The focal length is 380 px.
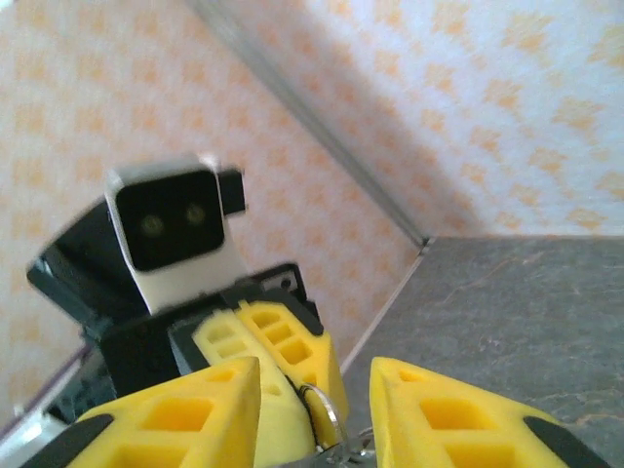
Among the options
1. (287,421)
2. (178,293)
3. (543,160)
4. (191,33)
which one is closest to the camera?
(287,421)

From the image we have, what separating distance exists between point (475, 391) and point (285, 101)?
0.848m

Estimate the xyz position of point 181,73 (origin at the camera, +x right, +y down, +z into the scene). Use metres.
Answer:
(-0.274, -0.321, 0.774)

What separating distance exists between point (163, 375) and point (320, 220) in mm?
744

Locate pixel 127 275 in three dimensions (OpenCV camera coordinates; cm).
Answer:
(-11.2, 2.7, 22.6)

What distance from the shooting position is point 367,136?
811 millimetres

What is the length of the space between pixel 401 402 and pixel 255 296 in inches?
4.27

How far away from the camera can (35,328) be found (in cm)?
67.8

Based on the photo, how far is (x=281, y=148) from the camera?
85.9cm

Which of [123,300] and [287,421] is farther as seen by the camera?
[123,300]

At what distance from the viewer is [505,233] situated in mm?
756

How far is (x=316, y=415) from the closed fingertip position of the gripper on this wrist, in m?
0.031

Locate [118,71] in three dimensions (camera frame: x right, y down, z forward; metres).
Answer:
(-0.381, -0.307, 0.729)

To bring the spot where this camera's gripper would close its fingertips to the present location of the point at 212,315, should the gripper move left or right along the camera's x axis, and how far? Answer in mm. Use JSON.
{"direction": "left", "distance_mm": 43}

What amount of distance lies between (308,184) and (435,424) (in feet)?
2.713

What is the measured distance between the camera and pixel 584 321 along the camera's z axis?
51.4cm

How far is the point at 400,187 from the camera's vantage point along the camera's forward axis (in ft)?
2.916

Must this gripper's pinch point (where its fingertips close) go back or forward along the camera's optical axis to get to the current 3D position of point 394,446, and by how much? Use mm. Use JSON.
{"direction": "back", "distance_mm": 24}

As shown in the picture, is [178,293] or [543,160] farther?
[543,160]

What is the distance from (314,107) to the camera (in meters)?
0.853

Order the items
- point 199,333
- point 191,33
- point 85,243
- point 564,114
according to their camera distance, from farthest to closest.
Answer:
1. point 191,33
2. point 564,114
3. point 85,243
4. point 199,333

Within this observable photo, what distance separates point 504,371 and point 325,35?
605mm

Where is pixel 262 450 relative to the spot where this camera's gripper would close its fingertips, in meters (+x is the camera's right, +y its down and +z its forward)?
(-0.017, 0.033, 0.024)

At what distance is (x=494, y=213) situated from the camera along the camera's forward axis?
731mm

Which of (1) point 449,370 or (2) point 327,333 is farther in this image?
(1) point 449,370

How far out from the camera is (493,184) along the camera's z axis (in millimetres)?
670

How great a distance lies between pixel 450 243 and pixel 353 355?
13.21 inches
